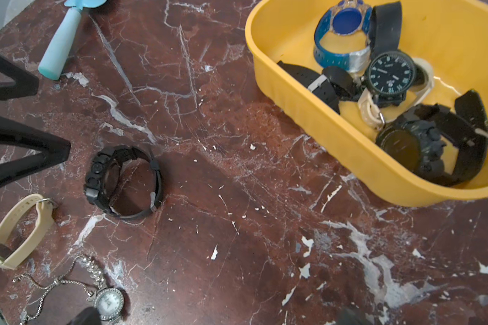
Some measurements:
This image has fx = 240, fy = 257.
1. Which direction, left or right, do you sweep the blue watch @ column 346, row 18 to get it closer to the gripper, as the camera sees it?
left
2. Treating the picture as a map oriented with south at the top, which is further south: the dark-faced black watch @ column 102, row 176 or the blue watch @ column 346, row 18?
the blue watch
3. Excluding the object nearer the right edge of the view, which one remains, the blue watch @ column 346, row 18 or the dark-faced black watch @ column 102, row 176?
the dark-faced black watch
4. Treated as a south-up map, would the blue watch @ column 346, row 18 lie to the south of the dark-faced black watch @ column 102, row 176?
yes
